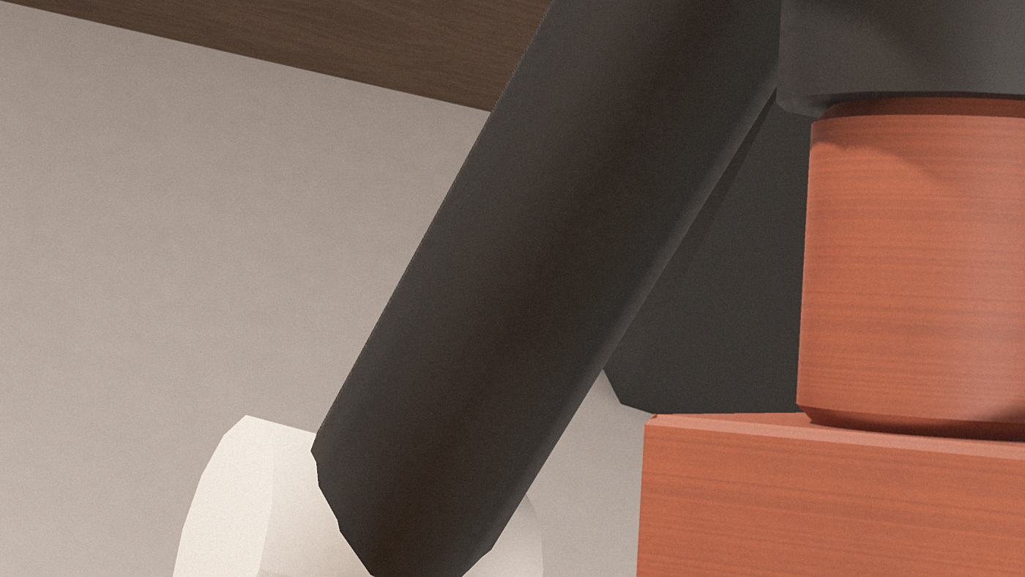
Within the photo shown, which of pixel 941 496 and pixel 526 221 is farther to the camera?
pixel 526 221

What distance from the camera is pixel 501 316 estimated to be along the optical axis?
0.573 metres

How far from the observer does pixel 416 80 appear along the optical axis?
4.134 meters

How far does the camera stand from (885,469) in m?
0.320

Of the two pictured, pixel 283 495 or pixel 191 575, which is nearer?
pixel 283 495

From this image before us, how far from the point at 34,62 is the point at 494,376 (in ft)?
9.617

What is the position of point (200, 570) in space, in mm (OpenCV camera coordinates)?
(-95, 86, 648)

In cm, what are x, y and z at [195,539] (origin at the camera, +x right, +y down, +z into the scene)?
(-9.9, 7.8, 66.2)

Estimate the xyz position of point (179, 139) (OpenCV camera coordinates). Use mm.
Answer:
(-527, -236, 3359)

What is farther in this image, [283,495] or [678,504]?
[283,495]

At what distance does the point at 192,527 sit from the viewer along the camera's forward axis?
66.7 cm

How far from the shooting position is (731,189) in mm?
3037

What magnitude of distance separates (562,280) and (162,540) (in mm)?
1748

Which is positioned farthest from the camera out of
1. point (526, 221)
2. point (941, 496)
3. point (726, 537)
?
point (526, 221)

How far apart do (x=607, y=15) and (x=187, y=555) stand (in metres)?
0.236

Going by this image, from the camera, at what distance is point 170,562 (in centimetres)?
221.6

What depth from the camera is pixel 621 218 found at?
1.826 ft

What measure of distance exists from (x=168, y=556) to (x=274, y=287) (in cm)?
81.7

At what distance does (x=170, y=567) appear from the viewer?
2.206 metres

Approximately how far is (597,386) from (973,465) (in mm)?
2875

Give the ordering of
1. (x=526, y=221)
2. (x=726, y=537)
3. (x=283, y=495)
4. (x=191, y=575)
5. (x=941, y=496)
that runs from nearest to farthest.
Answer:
(x=941, y=496) → (x=726, y=537) → (x=526, y=221) → (x=283, y=495) → (x=191, y=575)

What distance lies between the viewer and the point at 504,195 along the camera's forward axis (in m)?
0.564
